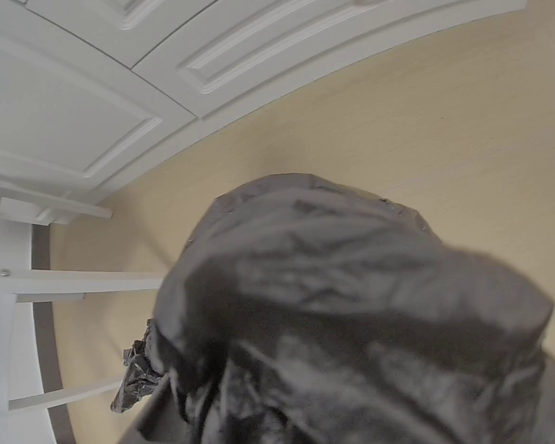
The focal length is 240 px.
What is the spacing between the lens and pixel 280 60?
1.236ft

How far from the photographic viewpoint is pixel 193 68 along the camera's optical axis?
33.7 centimetres

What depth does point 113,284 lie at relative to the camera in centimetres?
33.2

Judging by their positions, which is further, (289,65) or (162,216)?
(162,216)

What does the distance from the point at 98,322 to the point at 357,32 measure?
98.4 centimetres

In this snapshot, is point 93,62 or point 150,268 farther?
point 150,268

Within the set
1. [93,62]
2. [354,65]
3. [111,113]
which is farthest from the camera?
[354,65]

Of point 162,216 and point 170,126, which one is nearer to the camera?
point 170,126

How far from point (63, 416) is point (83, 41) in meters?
1.33

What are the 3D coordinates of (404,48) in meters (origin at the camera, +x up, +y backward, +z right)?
(0.328, -0.408, 0.265)

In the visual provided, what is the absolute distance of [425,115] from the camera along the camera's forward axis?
39.0 cm

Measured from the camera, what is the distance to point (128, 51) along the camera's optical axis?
0.26m

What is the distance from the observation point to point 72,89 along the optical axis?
26.8cm

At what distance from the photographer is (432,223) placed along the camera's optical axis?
37.0cm

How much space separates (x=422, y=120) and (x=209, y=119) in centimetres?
40.6

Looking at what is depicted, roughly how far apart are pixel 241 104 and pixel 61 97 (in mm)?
341

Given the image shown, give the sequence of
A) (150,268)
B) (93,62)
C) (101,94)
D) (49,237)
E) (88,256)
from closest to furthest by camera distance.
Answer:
(93,62) < (101,94) < (150,268) < (88,256) < (49,237)

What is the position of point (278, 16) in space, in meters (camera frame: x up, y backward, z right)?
(0.295, -0.295, 0.019)

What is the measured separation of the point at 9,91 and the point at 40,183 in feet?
1.12

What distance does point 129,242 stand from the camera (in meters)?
0.59

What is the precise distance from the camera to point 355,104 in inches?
17.11

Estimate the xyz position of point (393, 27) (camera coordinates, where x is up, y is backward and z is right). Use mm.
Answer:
(337, -361, 228)

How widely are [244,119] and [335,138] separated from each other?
8.08 inches
